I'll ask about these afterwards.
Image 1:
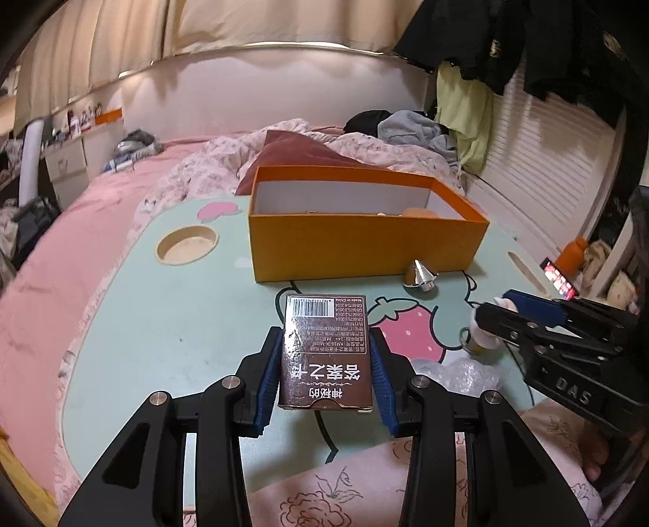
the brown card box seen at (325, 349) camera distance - 105mm
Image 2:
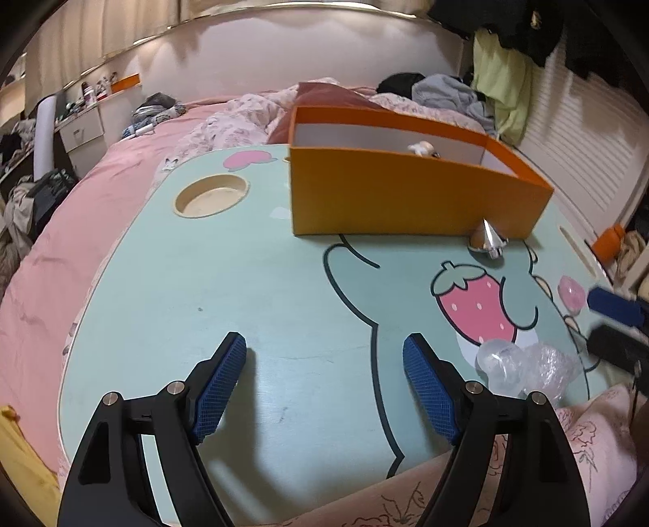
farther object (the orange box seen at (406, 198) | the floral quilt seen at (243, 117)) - the floral quilt
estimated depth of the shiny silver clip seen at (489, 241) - 167mm
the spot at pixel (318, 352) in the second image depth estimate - 126mm
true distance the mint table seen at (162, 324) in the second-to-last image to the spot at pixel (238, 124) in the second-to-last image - 1444mm
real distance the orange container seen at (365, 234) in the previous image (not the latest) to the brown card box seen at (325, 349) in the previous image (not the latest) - 124mm
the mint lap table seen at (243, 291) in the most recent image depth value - 149mm
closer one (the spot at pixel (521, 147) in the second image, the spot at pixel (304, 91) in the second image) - the spot at pixel (304, 91) in the second image
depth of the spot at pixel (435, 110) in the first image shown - 1100mm
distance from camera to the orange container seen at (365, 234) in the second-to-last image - 205mm
